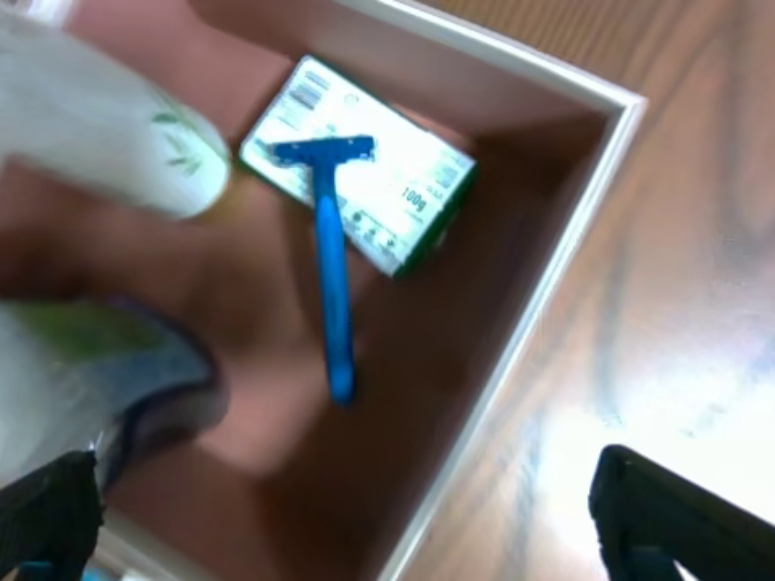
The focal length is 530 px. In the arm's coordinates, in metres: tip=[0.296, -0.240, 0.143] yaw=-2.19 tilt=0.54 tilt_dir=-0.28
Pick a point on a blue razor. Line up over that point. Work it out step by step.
Blue razor: at (322, 154)
Where the gripper would land: (394, 382)
Gap right in the image ≈ -0.027 m
Gap up in the image ≈ 0.096 m
Image right, in the arm's axes = (cos(yaw), sin(yaw)) = (cos(-2.19), sin(-2.19)) = (-0.580, -0.814)
Image up, in the arm's axes = (-sin(yaw), cos(yaw)) = (0.814, -0.580)
Move = gap right * image right + gap up * image up = -0.027 * (-0.580, -0.814) + 0.096 * (0.814, -0.580) = (0.094, -0.034) m
New position = tip + move = (0.296, -0.240) + (0.094, -0.034) = (0.390, -0.274) m
Distance to move = sqrt(0.094^2 + (-0.034)^2) = 0.100 m
Lined up before the move (within 0.02 m)? 0.100 >= 0.02, so no
